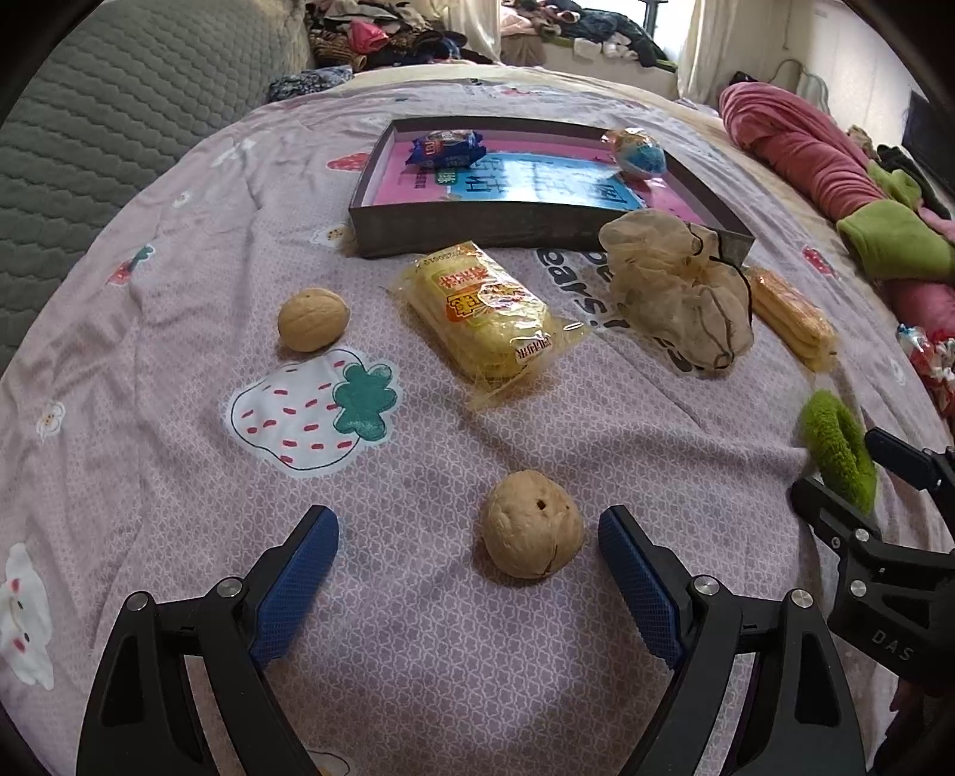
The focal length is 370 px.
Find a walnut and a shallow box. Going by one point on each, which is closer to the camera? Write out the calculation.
Walnut: pixel (532, 524), depth ~ 10.3 cm
Shallow box: pixel (478, 230), depth ~ 20.9 cm
Comparison: 10.3 < 20.9
Answer: walnut
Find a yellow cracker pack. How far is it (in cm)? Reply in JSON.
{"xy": [490, 311], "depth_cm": 14.1}
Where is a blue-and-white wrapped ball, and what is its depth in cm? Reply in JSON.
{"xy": [640, 154], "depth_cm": 25.9}
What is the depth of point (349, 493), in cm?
12.3
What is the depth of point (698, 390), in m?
0.148
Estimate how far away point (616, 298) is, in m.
0.170
